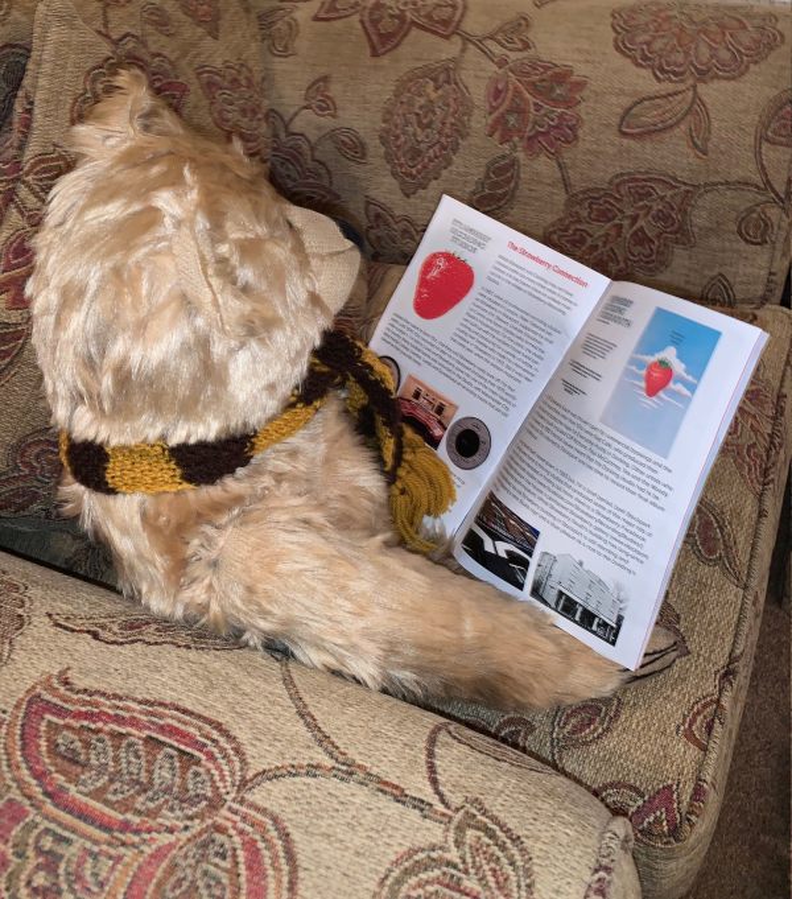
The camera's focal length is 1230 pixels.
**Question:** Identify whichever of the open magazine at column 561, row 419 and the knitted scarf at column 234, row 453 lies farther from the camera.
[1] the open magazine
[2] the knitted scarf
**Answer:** [1] the open magazine

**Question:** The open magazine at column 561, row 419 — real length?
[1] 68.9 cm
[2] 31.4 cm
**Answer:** [2] 31.4 cm

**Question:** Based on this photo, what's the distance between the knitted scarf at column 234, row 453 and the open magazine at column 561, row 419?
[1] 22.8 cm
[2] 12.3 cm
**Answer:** [1] 22.8 cm

